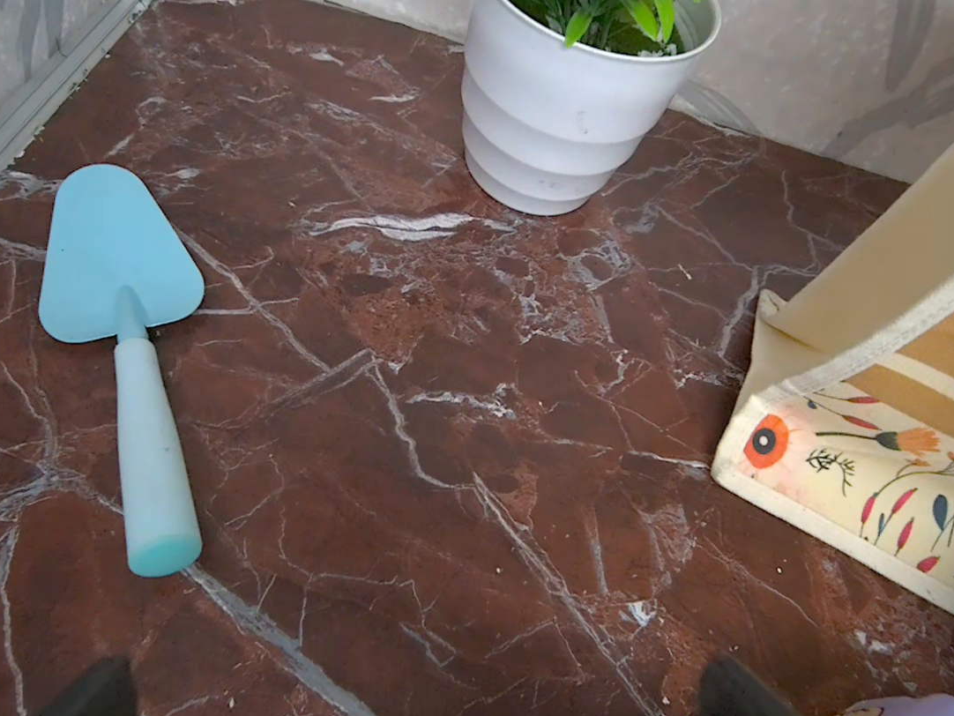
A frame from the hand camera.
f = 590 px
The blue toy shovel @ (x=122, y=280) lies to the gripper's left.
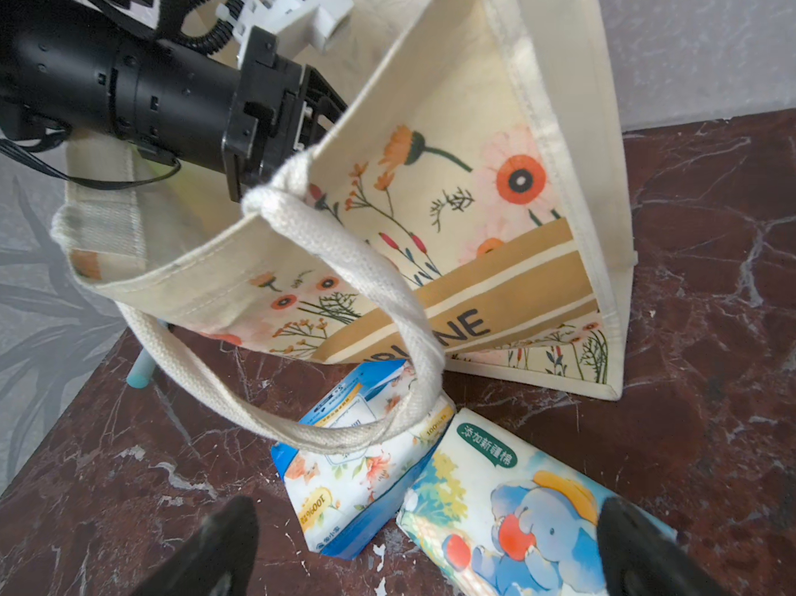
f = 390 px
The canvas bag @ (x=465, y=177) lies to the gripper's right.
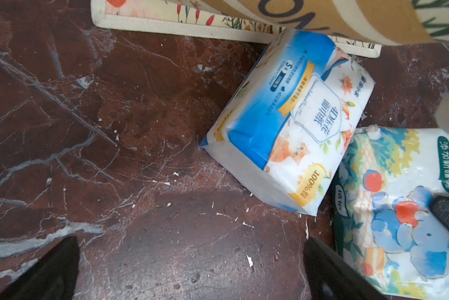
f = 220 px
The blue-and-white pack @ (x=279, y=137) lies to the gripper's right.
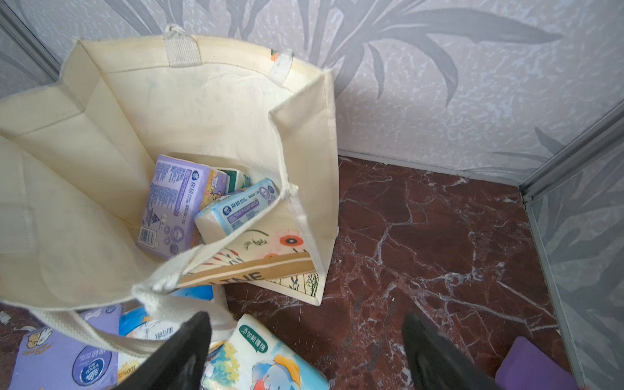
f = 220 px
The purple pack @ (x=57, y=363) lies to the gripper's left.
